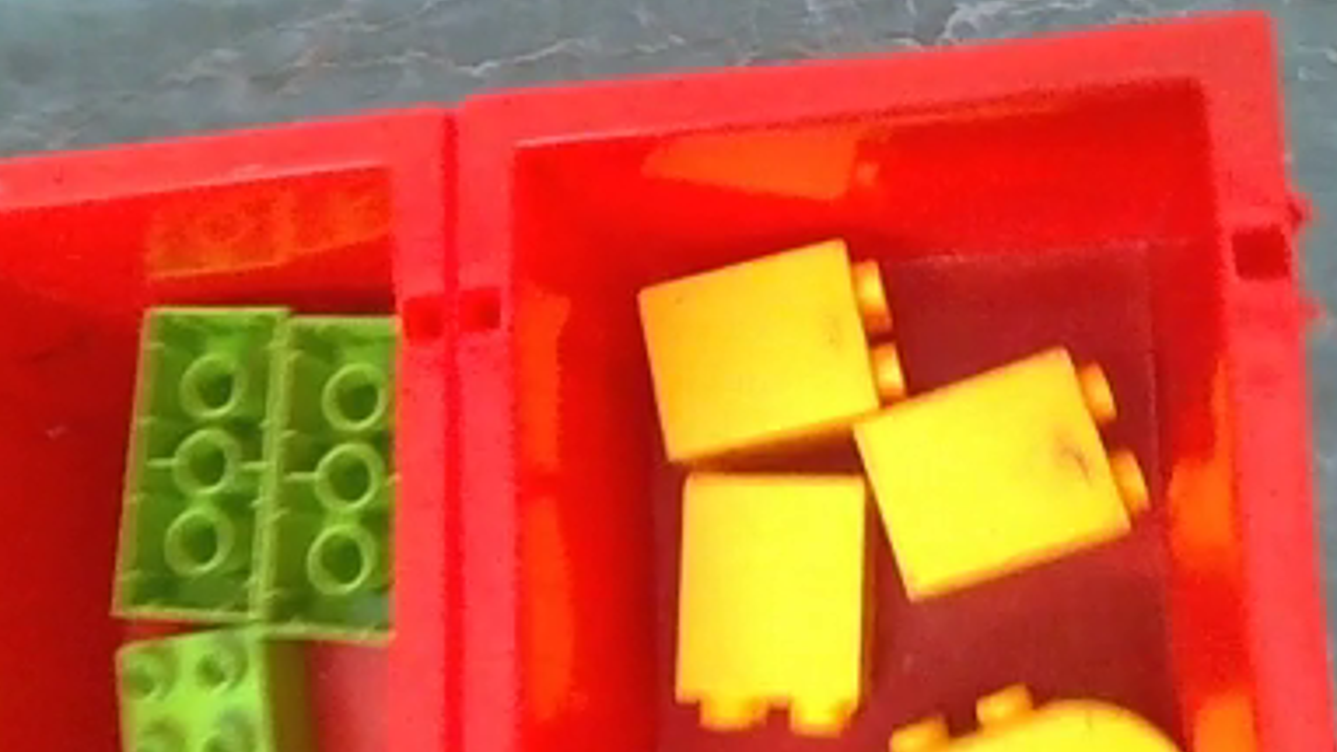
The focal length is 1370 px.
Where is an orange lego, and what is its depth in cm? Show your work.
Location: (764, 348)
Endpoints: (651, 376), (890, 325)
Apparent size = sqrt((890 - 651)^2 + (376 - 325)^2) = 244 px
True size: about 4.5 cm
Distance = focal length * true size / apparent size = 1370 * 4.5 / 244 = 25.3 cm
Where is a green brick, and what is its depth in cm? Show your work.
Location: (330, 589)
Endpoints: (327, 634), (346, 320)
Apparent size = sqrt((346 - 327)^2 + (634 - 320)^2) = 315 px
True size: about 6.3 cm
Distance = focal length * true size / apparent size = 1370 * 6.3 / 315 = 27.4 cm
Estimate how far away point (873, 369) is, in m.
0.24
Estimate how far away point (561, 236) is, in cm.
22.4
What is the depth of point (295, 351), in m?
0.27
